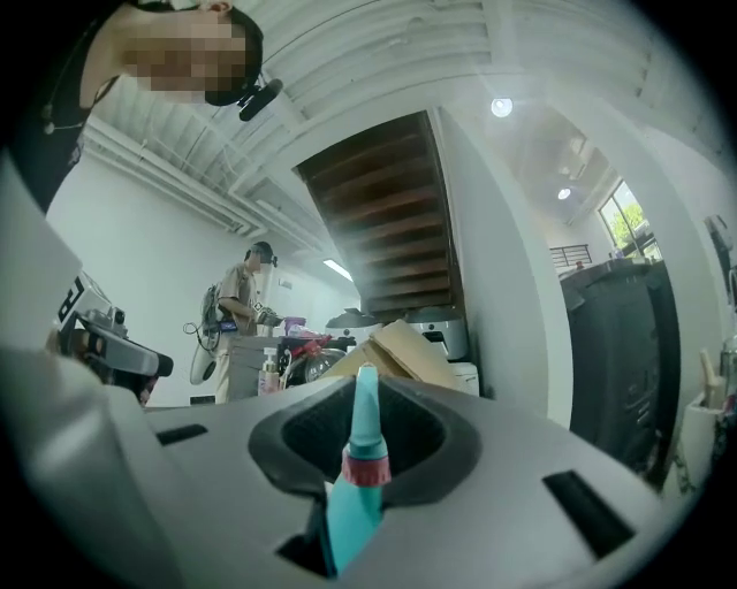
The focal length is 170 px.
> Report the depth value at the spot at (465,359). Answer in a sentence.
Relative to the camera, the spot at (465,359) sits at a depth of 1.19 m.
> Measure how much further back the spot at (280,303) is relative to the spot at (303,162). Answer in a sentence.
Measured from the camera, the spot at (280,303) sits behind the spot at (303,162) by 1.14 m.
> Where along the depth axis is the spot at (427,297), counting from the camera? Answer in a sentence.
The spot at (427,297) sits 2.23 m from the camera.
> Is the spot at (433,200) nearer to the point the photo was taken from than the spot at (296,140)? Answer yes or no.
No.
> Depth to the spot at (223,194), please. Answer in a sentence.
The image puts the spot at (223,194) at a depth of 1.51 m.
